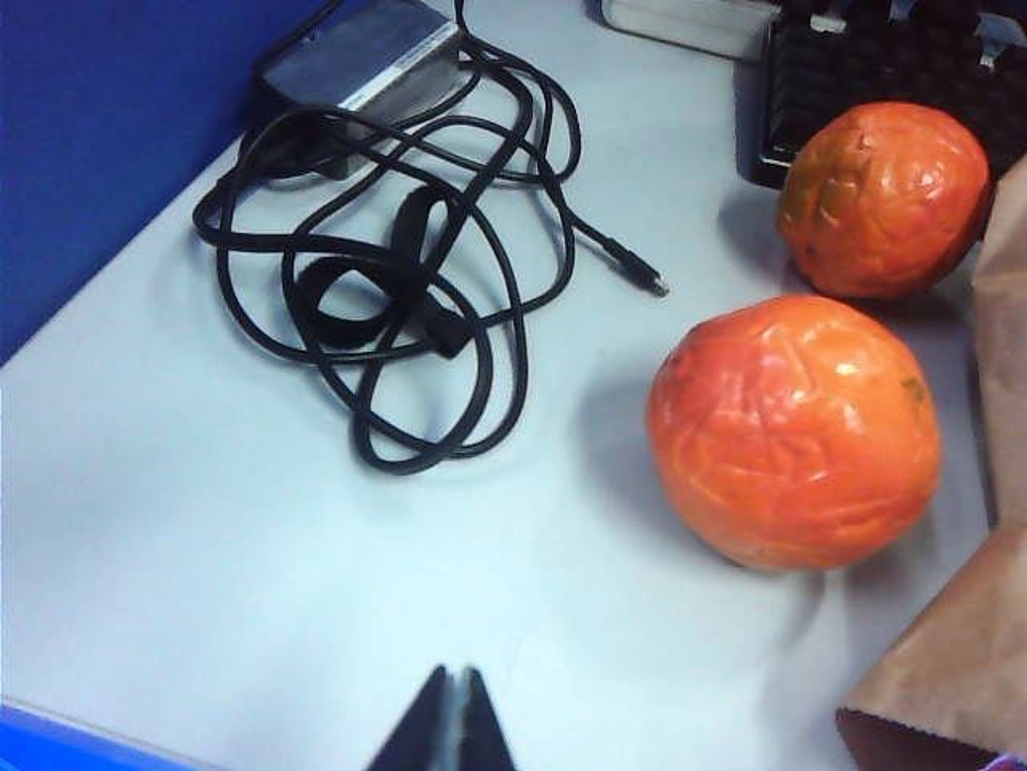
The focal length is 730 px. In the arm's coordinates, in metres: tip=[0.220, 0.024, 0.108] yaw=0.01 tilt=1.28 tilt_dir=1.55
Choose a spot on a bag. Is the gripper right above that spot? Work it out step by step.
Bag: at (947, 675)
Going straight down, the gripper lands: below the image
Offset right in the image ≈ 0.107 m
Offset up in the image ≈ 0.029 m
Image right, in the arm's axes = (cos(yaw), sin(yaw)) = (cos(0.01), sin(0.01)) = (1.000, 0.010)
Image up, in the arm's axes = (-sin(yaw), cos(yaw)) = (-0.010, 1.000)
Move = offset right * image right + offset up * image up = 0.107 * (1.000, 0.010) + 0.029 * (-0.010, 1.000) = (0.107, 0.030) m
New position = tip + move = (0.220, 0.024) + (0.107, 0.030) = (0.327, 0.054) m
Length of the move = sqrt(0.107^2 + 0.030^2) = 0.111 m
Lined up (within 0.02 m)? 0.111 >= 0.02, so no
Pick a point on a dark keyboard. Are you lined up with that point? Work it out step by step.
Dark keyboard: at (852, 65)
Going straight down, the gripper lands: below the image
Offset right in the image ≈ 0.178 m
Offset up in the image ≈ 0.346 m
Image right, in the arm's axes = (cos(yaw), sin(yaw)) = (cos(0.01), sin(0.01)) = (1.000, 0.010)
Image up, in the arm's axes = (-sin(yaw), cos(yaw)) = (-0.010, 1.000)
Move = offset right * image right + offset up * image up = 0.178 * (1.000, 0.010) + 0.346 * (-0.010, 1.000) = (0.175, 0.348) m
New position = tip + move = (0.220, 0.024) + (0.175, 0.348) = (0.395, 0.372) m
Length of the move = sqrt(0.175^2 + 0.348^2) = 0.390 m
Lined up (within 0.02 m)? 0.390 >= 0.02, so no
